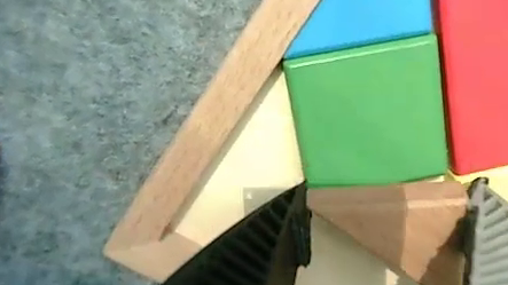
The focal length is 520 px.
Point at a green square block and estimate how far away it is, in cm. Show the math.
Position in the image: (367, 103)
Edges: (296, 130), (442, 103)
Apparent size = √((442 - 296)² + (130 - 103)²) = 148 px
Real size ≈ 3.5 cm
Distance = focal length · real size / apparent size = 520 · 3.5 / 148 = 12.3 cm
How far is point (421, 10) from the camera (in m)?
0.116
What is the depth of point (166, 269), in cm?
12.6
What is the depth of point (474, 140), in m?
0.127
